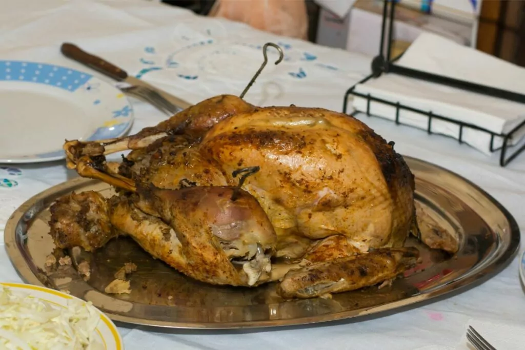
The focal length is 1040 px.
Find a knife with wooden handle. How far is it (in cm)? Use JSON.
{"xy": [115, 71], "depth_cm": 143.5}
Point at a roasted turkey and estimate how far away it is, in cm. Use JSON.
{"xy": [252, 197], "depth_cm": 96.2}
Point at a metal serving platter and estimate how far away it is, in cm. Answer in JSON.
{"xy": [265, 304], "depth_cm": 95.6}
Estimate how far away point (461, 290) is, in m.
0.99
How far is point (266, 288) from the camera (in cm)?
98.4
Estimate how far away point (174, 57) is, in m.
1.56
